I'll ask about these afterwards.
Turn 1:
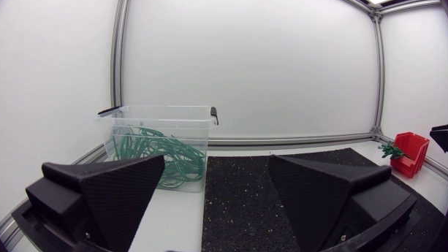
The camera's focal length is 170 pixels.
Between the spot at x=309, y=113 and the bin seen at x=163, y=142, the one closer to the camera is the bin seen at x=163, y=142.
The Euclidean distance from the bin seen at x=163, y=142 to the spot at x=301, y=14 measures 725 mm.
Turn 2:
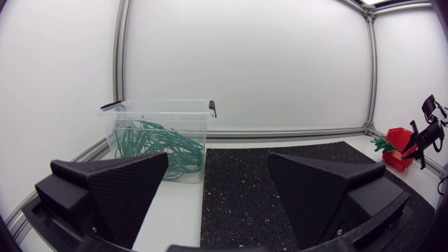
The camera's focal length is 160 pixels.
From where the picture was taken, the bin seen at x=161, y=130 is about 303 mm away.
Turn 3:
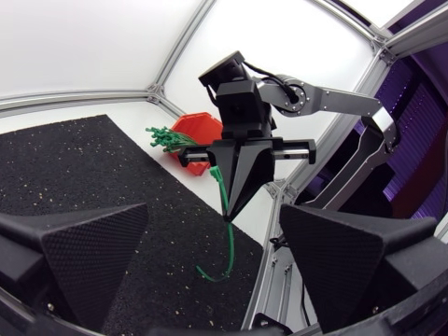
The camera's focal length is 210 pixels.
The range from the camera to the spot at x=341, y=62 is 652 mm.
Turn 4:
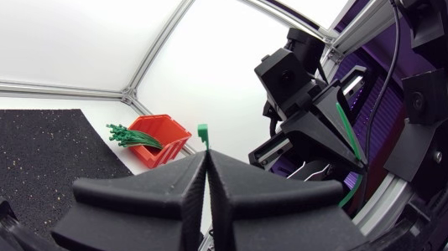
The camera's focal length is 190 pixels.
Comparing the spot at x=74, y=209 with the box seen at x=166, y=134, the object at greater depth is the box seen at x=166, y=134.
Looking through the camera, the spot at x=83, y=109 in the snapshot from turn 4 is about 573 mm away.
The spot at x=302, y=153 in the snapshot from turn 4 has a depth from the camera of 176 mm.
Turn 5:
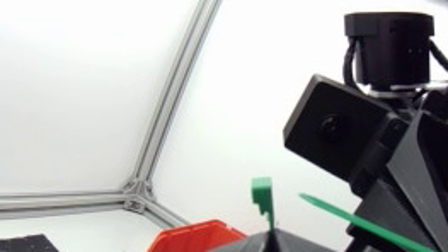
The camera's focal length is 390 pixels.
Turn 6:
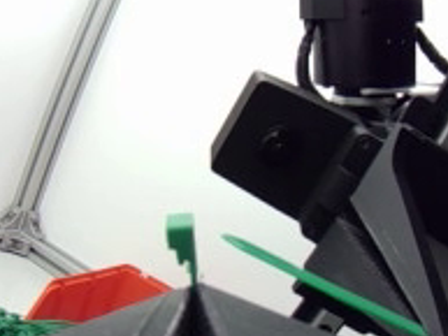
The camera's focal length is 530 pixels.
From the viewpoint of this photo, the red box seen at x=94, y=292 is 704 mm away.
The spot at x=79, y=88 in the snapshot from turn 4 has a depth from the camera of 595 mm.
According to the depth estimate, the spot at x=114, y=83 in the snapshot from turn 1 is 524 mm from the camera.
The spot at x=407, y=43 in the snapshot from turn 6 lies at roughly 255 mm from the camera.
